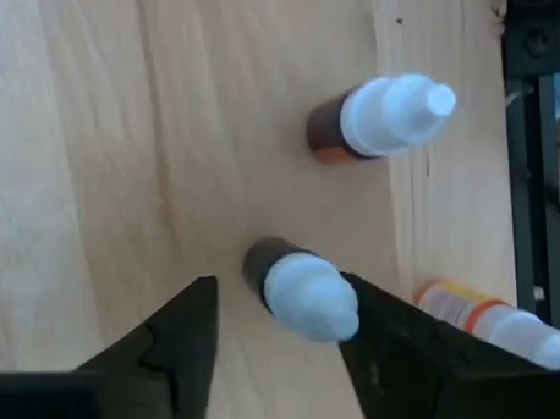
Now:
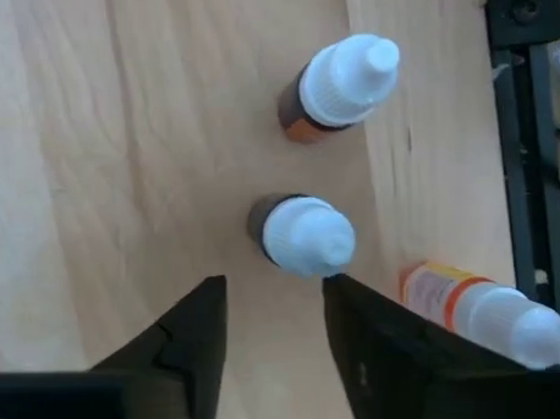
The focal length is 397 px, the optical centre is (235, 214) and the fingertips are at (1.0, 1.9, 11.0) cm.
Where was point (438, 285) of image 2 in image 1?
[455, 306]
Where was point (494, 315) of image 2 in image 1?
[516, 339]
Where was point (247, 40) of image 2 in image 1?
[279, 63]
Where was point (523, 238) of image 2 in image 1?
[525, 257]
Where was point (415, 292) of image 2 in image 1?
[431, 310]
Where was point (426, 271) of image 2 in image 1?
[441, 291]
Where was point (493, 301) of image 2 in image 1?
[513, 326]
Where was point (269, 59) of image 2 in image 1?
[300, 82]
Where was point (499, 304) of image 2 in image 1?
[520, 331]
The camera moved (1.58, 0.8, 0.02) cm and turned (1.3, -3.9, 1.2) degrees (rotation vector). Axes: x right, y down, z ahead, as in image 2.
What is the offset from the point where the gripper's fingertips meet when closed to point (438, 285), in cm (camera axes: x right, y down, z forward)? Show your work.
In image 1: (455, 306)
Lens distortion: small
Corrected for the turn = (455, 306) rotated by (-1.3, 3.9, -1.2) degrees = (495, 314)
Disparity in x = 495 − 438 = 57 px
Pixels from centre = 495 − 235 = 260 px
Depth = (focal length × move right − pixels from centre × move ahead) ÷ disparity = (397 × 1.58 − 260 × 0.02) ÷ 57 = (627.26 − 5.2) ÷ 57 = 622.06 ÷ 57 = 10.9 cm
Right of the camera = (x − centre x) × depth ÷ focal length = (438 − 235) × 10.9 ÷ 397 = 5.6 cm
Down from the camera = (y − centre y) × depth ÷ focal length = (285 − 214) × 10.9 ÷ 397 = 1.9 cm
Offset = (right, down, depth) − fingertips = (5.6, 1.9, 10.9) − (1.0, 1.9, 11.0) = (4.6, 0.0, -0.1) cm
Is that point where the fingertips would close? maybe
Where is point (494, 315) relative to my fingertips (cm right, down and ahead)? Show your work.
In image 1: (516, 339)
Lens distortion: small
Corrected for the turn = (516, 339) rotated by (-1.3, 3.9, -1.2) degrees = (564, 349)
Disparity in x = 564 − 494 = 70 px
Pixels from centre = 564 − 235 = 329 px
Depth = (focal length × move right − pixels from centre × move ahead) ÷ disparity = (397 × 1.58 − 329 × 0.02) ÷ 70 = (627.26 − 6.58) ÷ 70 = 620.68 ÷ 70 = 8.9 cm
Right of the camera = (x − centre x) × depth ÷ focal length = (494 − 235) × 8.9 ÷ 397 = 5.8 cm
Down from the camera = (y − centre y) × depth ÷ focal length = (315 − 214) × 8.9 ÷ 397 = 2.3 cm
Offset = (right, down, depth) − fingertips = (5.8, 2.3, 8.9) − (1.0, 1.9, 11.0) = (4.8, 0.4, -2.1) cm
Is that point where the fingertips would close? maybe
